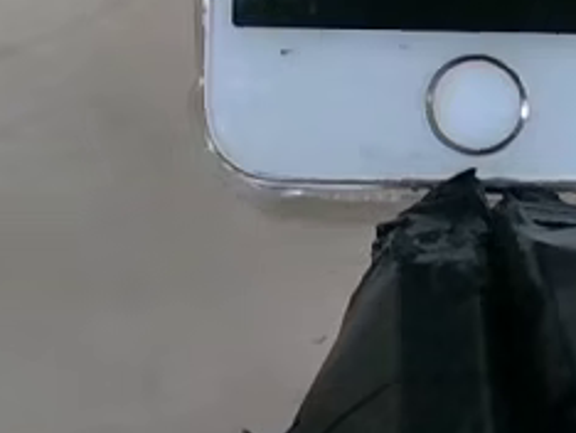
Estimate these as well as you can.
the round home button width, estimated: 1.1 cm
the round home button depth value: 10.6 cm
